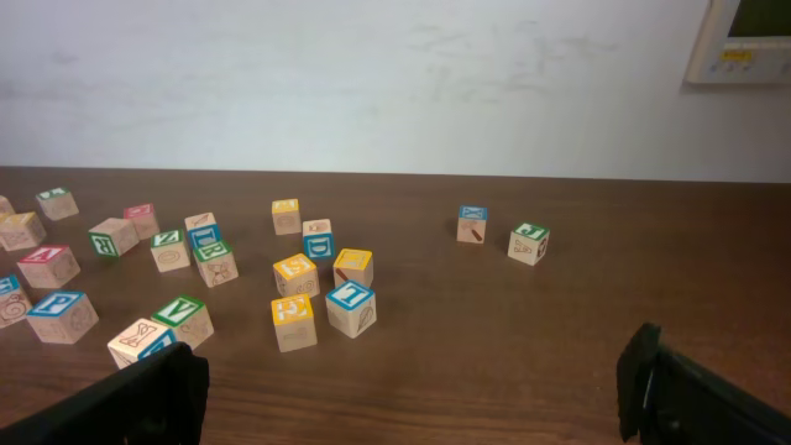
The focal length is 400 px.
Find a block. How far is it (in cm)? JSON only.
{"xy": [62, 317], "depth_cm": 31.9}
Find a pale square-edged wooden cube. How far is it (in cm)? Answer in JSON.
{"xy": [292, 309], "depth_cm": 31.9}
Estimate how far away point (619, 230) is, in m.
0.47
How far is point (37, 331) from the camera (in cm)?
32.6
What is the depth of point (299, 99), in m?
0.59
